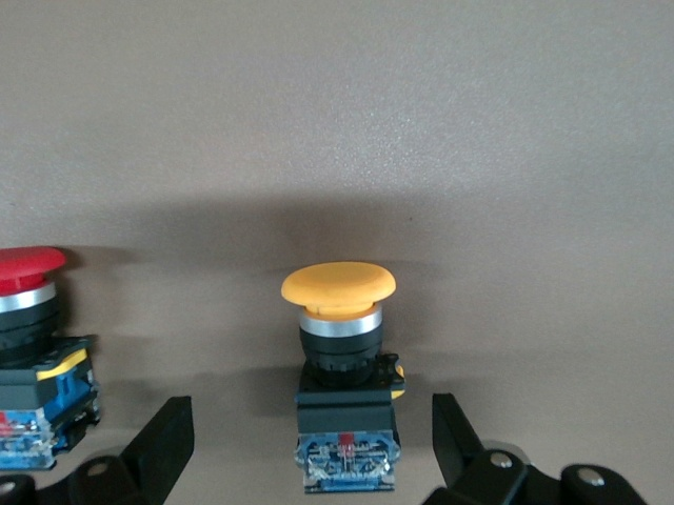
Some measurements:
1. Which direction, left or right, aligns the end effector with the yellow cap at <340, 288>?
Right.
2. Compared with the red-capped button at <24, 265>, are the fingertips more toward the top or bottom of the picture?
Bottom.
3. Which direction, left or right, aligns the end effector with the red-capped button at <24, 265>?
Left.
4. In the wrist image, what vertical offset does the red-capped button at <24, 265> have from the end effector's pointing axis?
5.8 cm up.
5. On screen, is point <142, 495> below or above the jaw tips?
Below.
